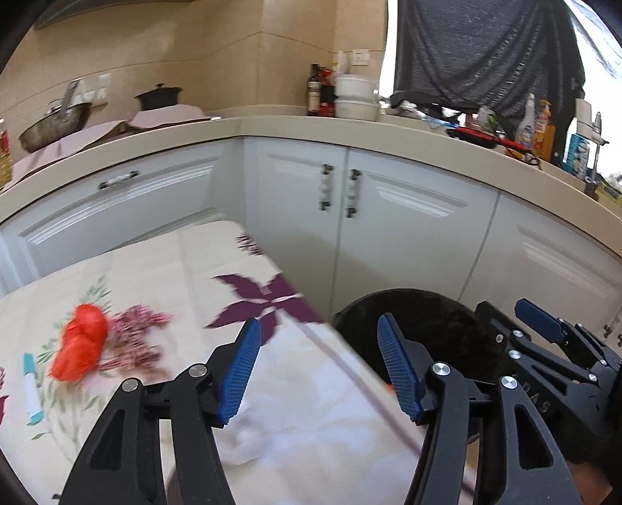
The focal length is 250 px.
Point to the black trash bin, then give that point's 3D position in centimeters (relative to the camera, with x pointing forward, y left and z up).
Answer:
(432, 312), at (37.6, -20.7, -10.1)

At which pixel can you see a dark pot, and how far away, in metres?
(158, 97), 0.634 metres

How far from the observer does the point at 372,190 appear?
528 millimetres

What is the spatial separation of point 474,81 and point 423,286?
0.887 meters

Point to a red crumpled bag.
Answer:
[80,346]

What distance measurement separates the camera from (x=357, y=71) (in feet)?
2.939

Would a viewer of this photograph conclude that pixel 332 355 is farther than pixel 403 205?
No

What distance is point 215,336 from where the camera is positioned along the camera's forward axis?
0.685 feet

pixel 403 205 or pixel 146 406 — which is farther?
pixel 403 205

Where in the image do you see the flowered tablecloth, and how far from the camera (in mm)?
(162, 280), 271 mm

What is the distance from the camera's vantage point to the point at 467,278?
1.485ft

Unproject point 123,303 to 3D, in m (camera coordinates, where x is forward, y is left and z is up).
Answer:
(0.229, 0.225, -0.059)

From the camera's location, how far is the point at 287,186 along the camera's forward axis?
688 mm

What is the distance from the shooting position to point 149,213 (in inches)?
22.97

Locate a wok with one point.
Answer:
[54, 123]

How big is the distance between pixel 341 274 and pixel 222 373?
0.624 meters

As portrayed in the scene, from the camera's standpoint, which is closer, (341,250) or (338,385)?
(338,385)

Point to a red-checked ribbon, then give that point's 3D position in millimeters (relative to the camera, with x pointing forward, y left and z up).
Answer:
(136, 336), at (174, 159, -74)

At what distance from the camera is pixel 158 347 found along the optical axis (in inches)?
7.38

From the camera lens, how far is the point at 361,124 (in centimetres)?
45.0

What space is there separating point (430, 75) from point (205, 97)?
103.3cm

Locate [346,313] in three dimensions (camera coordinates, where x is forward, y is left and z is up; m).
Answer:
(0.341, -0.051, -0.086)

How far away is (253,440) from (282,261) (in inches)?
28.42
